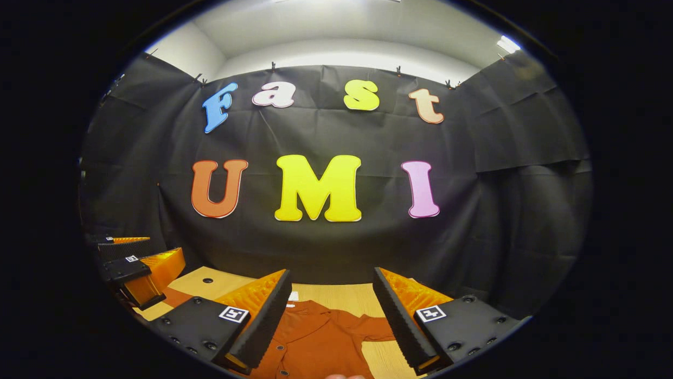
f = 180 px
**Question:** Are the camera and the point at [384, 167] more than 100cm apart?
**Answer:** Nope

**Question:** Camera-to-point at [271, 204] range, in centimetres?
**Answer:** 70.0cm

**Question:** Tell me if the point at [285, 188] is nearer to the camera than 130cm.
**Answer:** Yep

**Question:** Check whether the distance from the camera to the point at [341, 99] exceeds 57cm.
**Answer:** Yep

**Question:** Distance from camera to the point at [436, 150] minus distance to the point at [308, 257]: what is it, in centimetres?
**Answer:** 11.3cm

